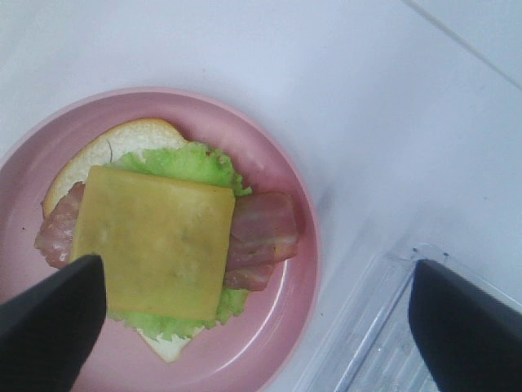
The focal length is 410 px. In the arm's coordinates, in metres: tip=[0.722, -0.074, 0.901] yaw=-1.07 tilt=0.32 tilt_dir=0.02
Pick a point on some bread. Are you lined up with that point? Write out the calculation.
Bread: pixel (139, 135)
Going straight down, the gripper lands at: (225, 215)
Gap right in the picture ≈ -0.051 m
Gap up in the picture ≈ 0.047 m
Picture right, in the arm's axes = (cos(yaw), sin(yaw)) = (cos(-1.07), sin(-1.07)) = (0.480, -0.877)
Picture up, in the arm's axes = (-sin(yaw), cos(yaw)) = (0.877, 0.480)
Move = gap right * picture right + gap up * picture up = -0.051 * (0.480, -0.877) + 0.047 * (0.877, 0.480) = (0.017, 0.067) m
New position = tip + move = (0.722, -0.074) + (0.017, 0.067) = (0.739, -0.007) m
Length of the move = sqrt(0.017^2 + 0.067^2) = 0.069 m
Lined up (within 0.02 m)? 0.069 >= 0.02, so no
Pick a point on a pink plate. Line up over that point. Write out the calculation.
Pink plate: pixel (238, 355)
Going straight down, the gripper lands at: (225, 215)
Gap right in the picture ≈ 0.011 m
Gap up in the picture ≈ -0.098 m
Picture right, in the arm's axes = (cos(yaw), sin(yaw)) = (cos(-1.07), sin(-1.07)) = (0.480, -0.877)
Picture up, in the arm's axes = (-sin(yaw), cos(yaw)) = (0.877, 0.480)
Move = gap right * picture right + gap up * picture up = 0.011 * (0.480, -0.877) + (-0.098) * (0.877, 0.480) = (-0.081, -0.057) m
New position = tip + move = (0.722, -0.074) + (-0.081, -0.057) = (0.641, -0.131) m
Length of the move = sqrt((-0.081)^2 + (-0.057)^2) = 0.099 m
Lined up to begin with (within 0.02 m)? 0.099 >= 0.02, so no
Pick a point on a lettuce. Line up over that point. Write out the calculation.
Lettuce: pixel (194, 162)
Going straight down, the gripper lands at: (225, 215)
Gap right in the picture ≈ -0.018 m
Gap up in the picture ≈ 0.032 m
Picture right, in the arm's axes = (cos(yaw), sin(yaw)) = (cos(-1.07), sin(-1.07)) = (0.480, -0.877)
Picture up, in the arm's axes = (-sin(yaw), cos(yaw)) = (0.877, 0.480)
Move = gap right * picture right + gap up * picture up = -0.018 * (0.480, -0.877) + 0.032 * (0.877, 0.480) = (0.019, 0.031) m
New position = tip + move = (0.722, -0.074) + (0.019, 0.031) = (0.741, -0.043) m
Length of the move = sqrt(0.019^2 + 0.031^2) = 0.036 m
Lined up to begin with (within 0.02 m)? 0.036 >= 0.02, so no
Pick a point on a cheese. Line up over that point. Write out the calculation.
Cheese: pixel (158, 230)
Going straight down, the gripper lands at: (225, 215)
Gap right in the picture ≈ -0.039 m
Gap up in the picture ≈ -0.008 m
Picture right, in the arm's axes = (cos(yaw), sin(yaw)) = (cos(-1.07), sin(-1.07)) = (0.480, -0.877)
Picture up, in the arm's axes = (-sin(yaw), cos(yaw)) = (0.877, 0.480)
Move = gap right * picture right + gap up * picture up = -0.039 * (0.480, -0.877) + (-0.008) * (0.877, 0.480) = (-0.026, 0.030) m
New position = tip + move = (0.722, -0.074) + (-0.026, 0.030) = (0.696, -0.044) m
Length of the move = sqrt((-0.026)^2 + 0.030^2) = 0.040 m
Lined up to begin with (within 0.02 m)? 0.040 >= 0.02, so no
